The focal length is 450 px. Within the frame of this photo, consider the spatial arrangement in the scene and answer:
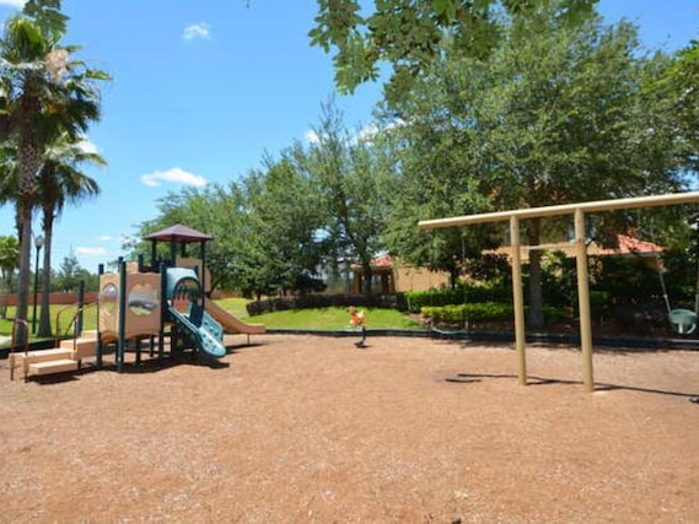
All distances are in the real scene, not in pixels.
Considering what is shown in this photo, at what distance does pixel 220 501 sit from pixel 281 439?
5.40 ft

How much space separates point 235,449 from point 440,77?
13.0 meters

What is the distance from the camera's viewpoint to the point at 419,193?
14978mm

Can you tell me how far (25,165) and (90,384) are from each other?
976 centimetres

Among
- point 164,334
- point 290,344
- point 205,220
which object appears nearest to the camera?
point 164,334

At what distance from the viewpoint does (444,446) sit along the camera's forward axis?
522 cm

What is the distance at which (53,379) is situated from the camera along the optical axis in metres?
9.65

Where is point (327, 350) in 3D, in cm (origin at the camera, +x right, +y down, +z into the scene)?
(-64, 258, 1322)

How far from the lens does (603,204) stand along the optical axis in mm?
7719

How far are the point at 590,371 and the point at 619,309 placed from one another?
893 cm

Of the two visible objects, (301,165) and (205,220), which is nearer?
(301,165)

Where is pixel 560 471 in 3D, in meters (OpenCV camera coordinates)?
(2.10, 2.09, 4.42)

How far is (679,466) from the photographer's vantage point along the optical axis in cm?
445

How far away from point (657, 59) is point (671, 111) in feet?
7.38

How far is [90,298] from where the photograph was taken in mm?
53754

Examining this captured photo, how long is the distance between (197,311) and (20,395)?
490cm

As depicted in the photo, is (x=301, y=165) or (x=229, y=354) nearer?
(x=229, y=354)

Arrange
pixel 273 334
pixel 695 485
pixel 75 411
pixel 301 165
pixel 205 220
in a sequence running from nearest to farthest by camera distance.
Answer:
pixel 695 485
pixel 75 411
pixel 273 334
pixel 301 165
pixel 205 220

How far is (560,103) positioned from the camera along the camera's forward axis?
1281 centimetres

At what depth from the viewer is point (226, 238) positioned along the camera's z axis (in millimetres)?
27908

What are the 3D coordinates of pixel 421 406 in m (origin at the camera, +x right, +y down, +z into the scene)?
(1.13, 2.24, 6.96)

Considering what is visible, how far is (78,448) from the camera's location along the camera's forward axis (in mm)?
5531

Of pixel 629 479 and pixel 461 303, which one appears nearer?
pixel 629 479
